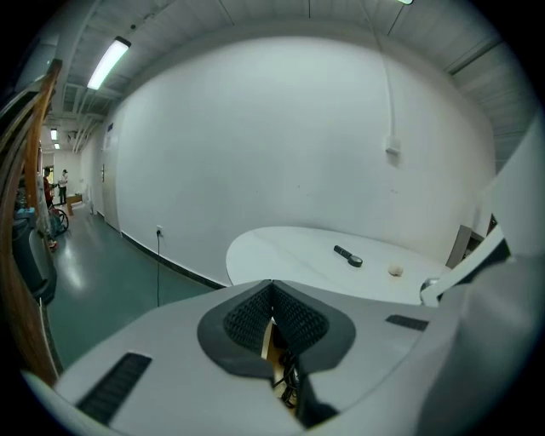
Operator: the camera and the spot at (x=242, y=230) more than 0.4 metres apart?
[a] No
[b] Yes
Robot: [b] Yes
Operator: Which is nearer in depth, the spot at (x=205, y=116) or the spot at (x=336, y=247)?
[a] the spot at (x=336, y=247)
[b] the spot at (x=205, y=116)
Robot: [a] the spot at (x=336, y=247)
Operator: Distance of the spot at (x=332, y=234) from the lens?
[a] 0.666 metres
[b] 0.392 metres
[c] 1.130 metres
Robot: [a] 0.666 metres
